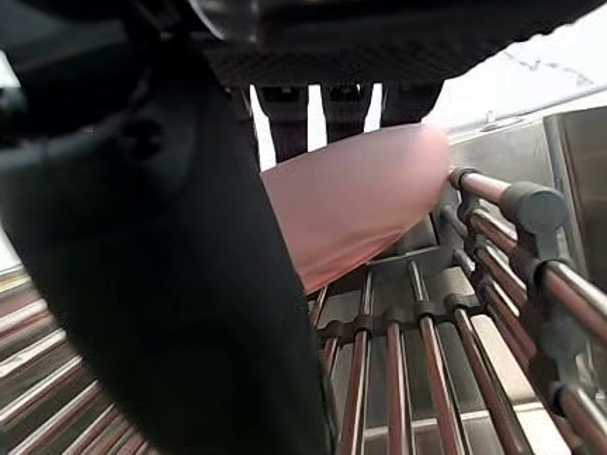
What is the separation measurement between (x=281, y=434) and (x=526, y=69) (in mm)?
425

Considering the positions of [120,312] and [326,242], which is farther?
[326,242]

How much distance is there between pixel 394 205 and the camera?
12.2cm

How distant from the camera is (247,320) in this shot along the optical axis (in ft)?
0.212

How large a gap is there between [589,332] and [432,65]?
51mm

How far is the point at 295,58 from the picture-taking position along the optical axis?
65 millimetres

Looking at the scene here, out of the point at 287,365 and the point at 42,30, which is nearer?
the point at 42,30

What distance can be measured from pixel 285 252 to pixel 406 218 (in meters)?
0.063

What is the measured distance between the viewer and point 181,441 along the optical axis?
72 millimetres

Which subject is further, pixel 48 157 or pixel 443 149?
pixel 443 149

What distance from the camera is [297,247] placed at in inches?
4.77

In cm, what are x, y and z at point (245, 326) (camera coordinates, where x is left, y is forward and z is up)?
(0.9, 6.5, -1.5)

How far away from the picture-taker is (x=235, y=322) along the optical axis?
0.064m

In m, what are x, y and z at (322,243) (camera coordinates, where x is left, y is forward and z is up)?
(-0.005, 0.121, -0.004)

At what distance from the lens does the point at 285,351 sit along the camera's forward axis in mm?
71

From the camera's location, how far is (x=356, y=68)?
0.229 ft

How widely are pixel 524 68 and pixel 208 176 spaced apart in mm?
427

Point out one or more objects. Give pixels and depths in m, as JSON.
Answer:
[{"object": "plate", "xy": [360, 201], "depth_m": 0.119}]
